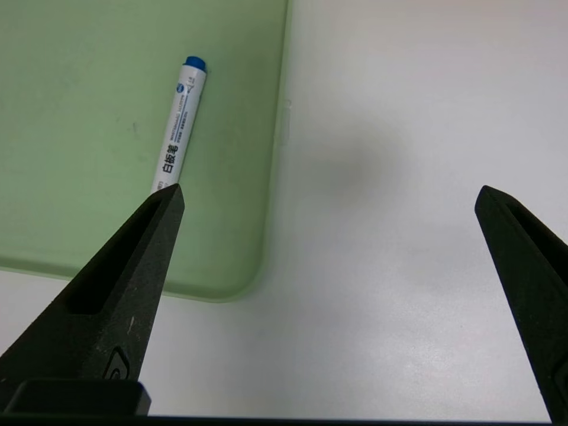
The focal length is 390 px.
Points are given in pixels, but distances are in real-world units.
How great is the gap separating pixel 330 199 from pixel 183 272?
115 mm

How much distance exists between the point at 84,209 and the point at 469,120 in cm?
27.5

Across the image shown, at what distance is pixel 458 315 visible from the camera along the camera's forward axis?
0.789ft

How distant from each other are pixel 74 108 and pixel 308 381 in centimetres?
25.9

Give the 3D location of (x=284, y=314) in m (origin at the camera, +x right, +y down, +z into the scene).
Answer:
(0.001, 0.069, 0.261)

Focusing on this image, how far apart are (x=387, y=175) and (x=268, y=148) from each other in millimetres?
81

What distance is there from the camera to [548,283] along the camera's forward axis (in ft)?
0.254

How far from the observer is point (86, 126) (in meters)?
0.286

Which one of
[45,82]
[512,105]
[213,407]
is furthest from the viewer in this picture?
[45,82]

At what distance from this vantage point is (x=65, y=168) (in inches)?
11.36

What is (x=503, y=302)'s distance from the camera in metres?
0.236

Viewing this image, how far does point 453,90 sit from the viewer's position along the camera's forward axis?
0.795 ft

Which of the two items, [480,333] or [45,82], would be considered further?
[45,82]

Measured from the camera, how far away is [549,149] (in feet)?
0.760

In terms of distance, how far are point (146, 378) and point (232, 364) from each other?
6.6 cm

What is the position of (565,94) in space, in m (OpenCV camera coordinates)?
(0.174, -0.073, 0.230)

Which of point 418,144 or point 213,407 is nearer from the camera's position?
point 418,144

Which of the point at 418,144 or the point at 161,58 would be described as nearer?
the point at 418,144

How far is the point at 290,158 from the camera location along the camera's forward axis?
0.261 m

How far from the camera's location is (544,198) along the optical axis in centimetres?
23.2

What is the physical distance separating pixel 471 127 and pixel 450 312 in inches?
4.67

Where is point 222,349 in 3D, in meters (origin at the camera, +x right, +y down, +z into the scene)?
(-0.043, 0.096, 0.269)

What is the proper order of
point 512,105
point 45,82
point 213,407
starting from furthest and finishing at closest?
point 45,82 > point 213,407 > point 512,105
